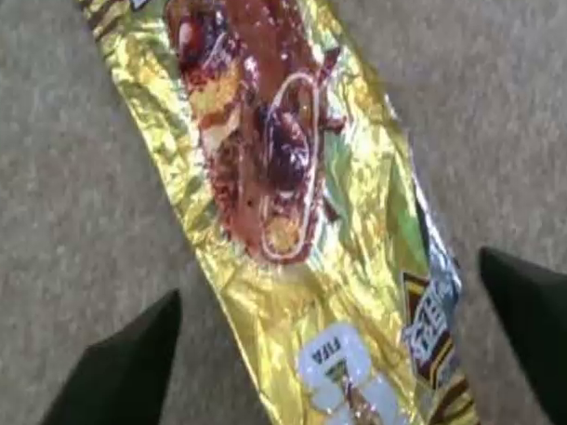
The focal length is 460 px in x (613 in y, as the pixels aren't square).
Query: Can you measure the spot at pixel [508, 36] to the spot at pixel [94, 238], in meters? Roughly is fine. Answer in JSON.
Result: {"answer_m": 0.15}
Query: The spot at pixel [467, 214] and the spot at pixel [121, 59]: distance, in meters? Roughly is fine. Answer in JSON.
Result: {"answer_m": 0.11}
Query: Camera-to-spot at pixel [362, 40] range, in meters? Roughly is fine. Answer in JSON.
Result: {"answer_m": 0.16}
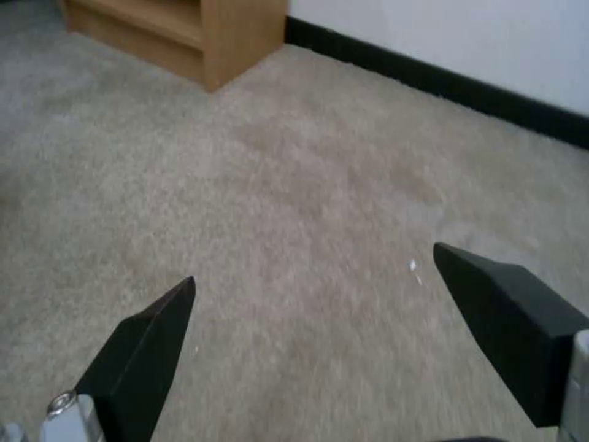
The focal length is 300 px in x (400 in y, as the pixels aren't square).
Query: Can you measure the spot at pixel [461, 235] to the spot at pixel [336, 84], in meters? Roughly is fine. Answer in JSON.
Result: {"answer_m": 0.37}
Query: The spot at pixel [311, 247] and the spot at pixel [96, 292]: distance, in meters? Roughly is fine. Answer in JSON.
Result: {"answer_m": 0.22}
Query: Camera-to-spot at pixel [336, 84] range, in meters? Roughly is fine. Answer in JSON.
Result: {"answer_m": 0.65}
